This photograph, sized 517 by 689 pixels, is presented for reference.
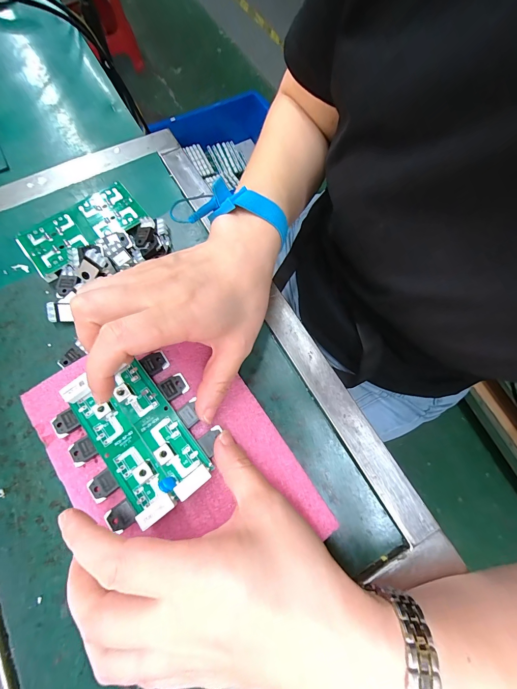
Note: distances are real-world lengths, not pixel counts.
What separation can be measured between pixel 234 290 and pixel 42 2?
44.4 centimetres

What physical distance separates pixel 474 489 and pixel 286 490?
1.024 metres

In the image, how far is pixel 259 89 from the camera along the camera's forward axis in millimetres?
1519

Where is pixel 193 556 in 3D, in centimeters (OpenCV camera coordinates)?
(-3.0, 9.7, 13.8)

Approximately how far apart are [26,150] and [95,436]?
0.307 metres

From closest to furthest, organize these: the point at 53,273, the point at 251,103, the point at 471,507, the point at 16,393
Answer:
1. the point at 16,393
2. the point at 53,273
3. the point at 471,507
4. the point at 251,103

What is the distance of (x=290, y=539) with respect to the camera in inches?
5.86

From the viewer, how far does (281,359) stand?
9.74 inches

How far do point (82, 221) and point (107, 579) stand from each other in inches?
10.76

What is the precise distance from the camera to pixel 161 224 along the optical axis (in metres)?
0.277

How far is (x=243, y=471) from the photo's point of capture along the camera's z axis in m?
0.181

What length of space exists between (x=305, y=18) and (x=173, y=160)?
0.160 m

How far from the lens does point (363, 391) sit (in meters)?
0.423

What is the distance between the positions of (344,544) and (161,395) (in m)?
0.162

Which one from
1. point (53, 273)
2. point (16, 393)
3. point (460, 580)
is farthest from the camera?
point (53, 273)

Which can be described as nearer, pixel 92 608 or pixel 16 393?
pixel 92 608

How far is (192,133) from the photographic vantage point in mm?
1127

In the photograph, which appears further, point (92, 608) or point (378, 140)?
point (378, 140)

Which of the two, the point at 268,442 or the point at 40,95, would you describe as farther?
the point at 40,95

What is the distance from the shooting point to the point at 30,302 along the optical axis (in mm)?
261

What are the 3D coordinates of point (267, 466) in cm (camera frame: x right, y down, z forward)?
(0.6, 8.4, 20.7)

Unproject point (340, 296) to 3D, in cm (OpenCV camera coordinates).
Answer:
(9.8, -5.8, 36.3)

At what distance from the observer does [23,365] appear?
242mm
